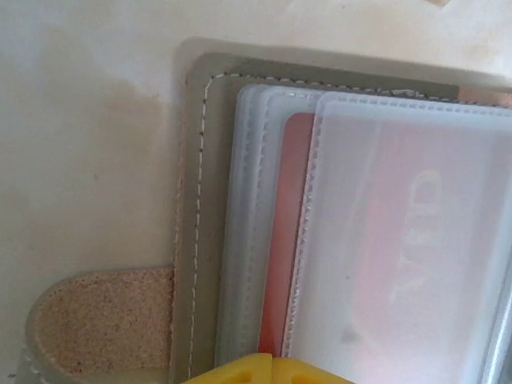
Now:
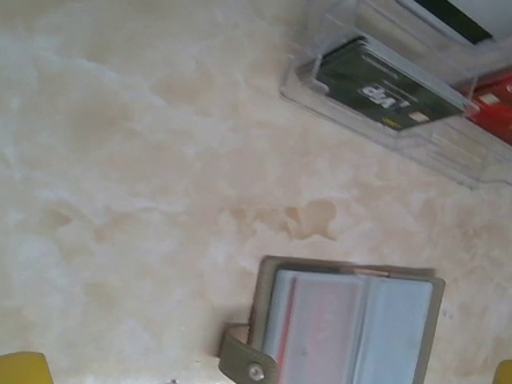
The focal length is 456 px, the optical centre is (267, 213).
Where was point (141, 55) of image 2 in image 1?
out of view
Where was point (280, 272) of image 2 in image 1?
[246, 93]
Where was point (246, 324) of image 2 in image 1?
[162, 266]
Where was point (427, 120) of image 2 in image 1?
out of view
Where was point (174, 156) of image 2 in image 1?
out of view
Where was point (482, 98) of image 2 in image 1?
out of view
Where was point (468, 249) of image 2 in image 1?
out of view
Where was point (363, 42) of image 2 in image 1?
out of view
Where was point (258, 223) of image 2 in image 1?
out of view
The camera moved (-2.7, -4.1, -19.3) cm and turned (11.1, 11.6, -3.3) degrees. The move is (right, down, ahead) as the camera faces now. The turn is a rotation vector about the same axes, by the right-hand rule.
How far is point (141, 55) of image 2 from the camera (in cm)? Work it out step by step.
Match in image 1: out of view, so can't triangulate
Depth by eye ≈ 22.8 cm
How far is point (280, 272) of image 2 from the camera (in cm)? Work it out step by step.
Match in image 1: (246, 93)
Lens distortion: small
Without the rotation = (246, 93) rotated by (-11.1, -11.6, 3.3) degrees = (158, 178)
Disparity in x = 158 - 280 = -122 px
Pixels from centre = 158 - 267 = -109 px
Depth = (focal length * move right - pixels from centre * move ahead) / disparity = (456 * (-2.7) - (-109) * (-19.3)) / (-122) = (-1231.2 - 2103.7) / (-122) = -3334.9 / (-122) = 27.3 cm
